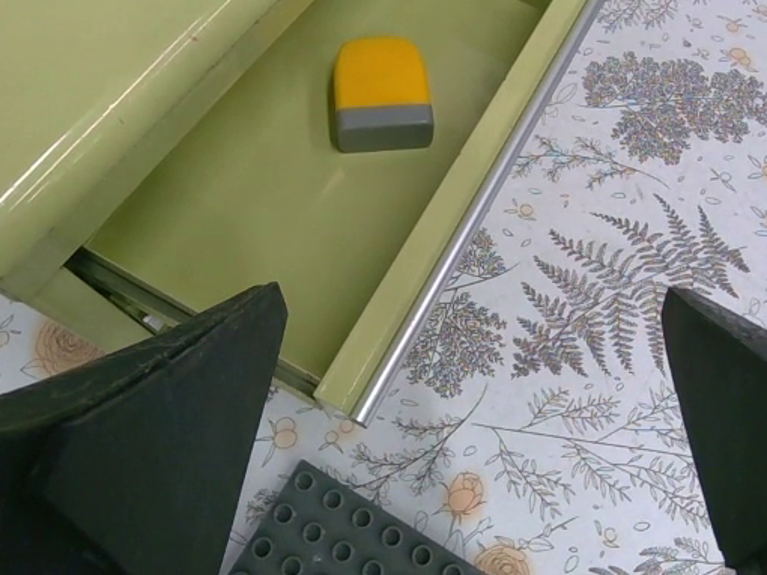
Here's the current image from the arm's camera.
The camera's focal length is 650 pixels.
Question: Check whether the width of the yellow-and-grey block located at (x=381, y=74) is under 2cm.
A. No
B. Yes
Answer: A.

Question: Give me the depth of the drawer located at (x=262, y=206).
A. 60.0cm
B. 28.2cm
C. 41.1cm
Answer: B.

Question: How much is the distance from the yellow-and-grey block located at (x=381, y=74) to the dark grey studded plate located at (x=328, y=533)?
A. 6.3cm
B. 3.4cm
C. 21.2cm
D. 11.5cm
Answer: C.

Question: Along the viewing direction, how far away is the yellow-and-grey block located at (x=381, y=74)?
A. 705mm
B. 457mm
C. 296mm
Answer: C.

